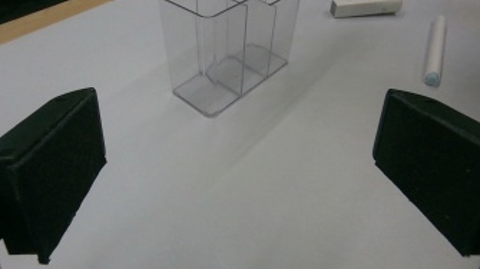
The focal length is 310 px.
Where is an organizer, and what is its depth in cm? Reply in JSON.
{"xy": [228, 10], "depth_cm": 23.0}
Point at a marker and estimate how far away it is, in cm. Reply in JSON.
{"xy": [439, 25], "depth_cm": 38.2}
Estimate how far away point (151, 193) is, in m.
0.236
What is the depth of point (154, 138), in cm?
27.7
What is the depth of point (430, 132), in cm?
7.0
